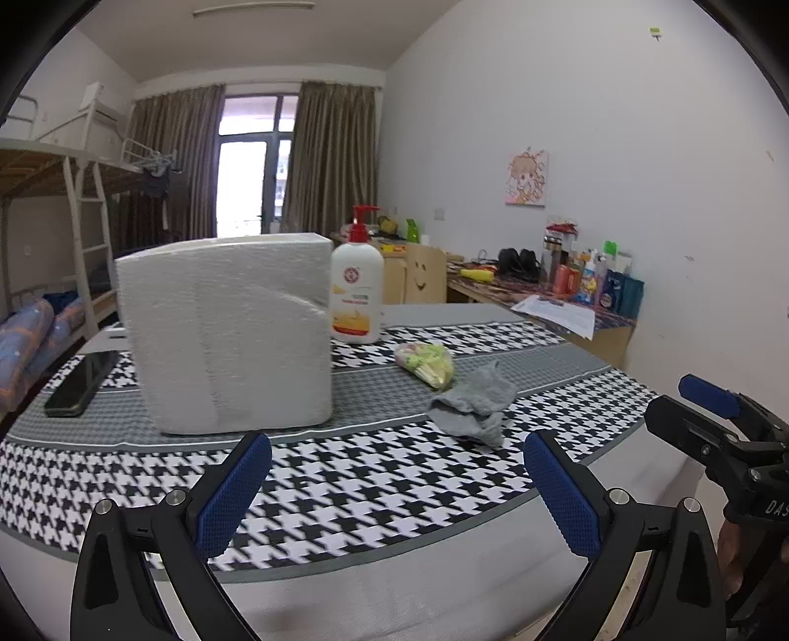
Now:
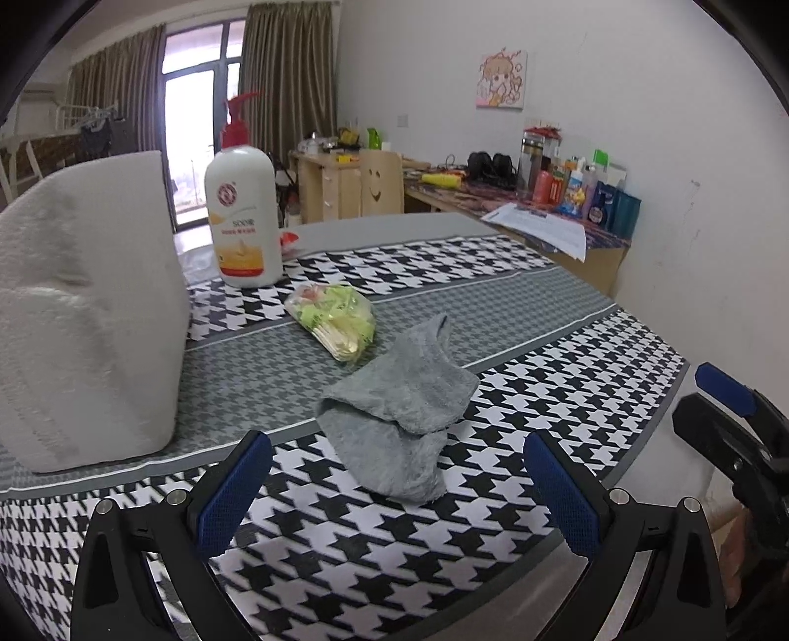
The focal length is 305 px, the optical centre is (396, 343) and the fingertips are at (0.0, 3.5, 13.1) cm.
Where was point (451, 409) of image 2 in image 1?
[504, 402]
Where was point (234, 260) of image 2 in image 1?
[348, 322]
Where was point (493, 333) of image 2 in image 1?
[522, 380]
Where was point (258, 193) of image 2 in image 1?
[374, 278]
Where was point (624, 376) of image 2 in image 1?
[610, 405]
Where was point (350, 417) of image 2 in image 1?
[446, 412]
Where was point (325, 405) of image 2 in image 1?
[432, 404]
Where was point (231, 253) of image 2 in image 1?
[346, 316]
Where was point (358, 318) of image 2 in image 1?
[446, 363]
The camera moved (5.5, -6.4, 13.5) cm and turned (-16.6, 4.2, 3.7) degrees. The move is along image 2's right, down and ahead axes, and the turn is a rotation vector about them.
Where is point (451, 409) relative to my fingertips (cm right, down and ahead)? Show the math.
Match in image 1: (504, 402)
Lens distortion: small
With the camera's turn undone = (504, 402) rotated by (16.6, -4.2, -3.7) degrees = (479, 306)
Shift in y = 306 - 409 = -103 px
Pixels from centre = 306 - 343 = -37 px
Depth = (focal length × move down - pixels from centre × move ahead) / shift = (305 × (-6.4) - (-37) × 13.5) / (-103) = (-1952 - (-499.5)) / (-103) = -1452.5 / (-103) = 14.1 cm
Right of the camera = (x - centre x) × depth / focal length = (451 - 396) × 14.1 / 305 = 2.5 cm
Down from the camera = (y - centre y) × depth / focal length = (409 - 343) × 14.1 / 305 = 3.1 cm
From the fingertips = (right, down, depth) - fingertips = (2.5, 3.1, 14.1) - (0.0, 3.5, 13.1) = (2.5, -0.4, 1.0) cm
Between the fingers? maybe
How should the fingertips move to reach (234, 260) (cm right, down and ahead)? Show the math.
Match in image 1: (348, 322)
Lens distortion: too large to triangulate
Depth ≈ 26.3 cm
Right of the camera ≈ -16.1 cm
Down from the camera ≈ -8.2 cm
From the fingertips = (right, down, depth) - fingertips = (-16.1, -8.2, 26.3) - (0.0, 3.5, 13.1) = (-16.1, -11.7, 13.2) cm
Between the fingers? no
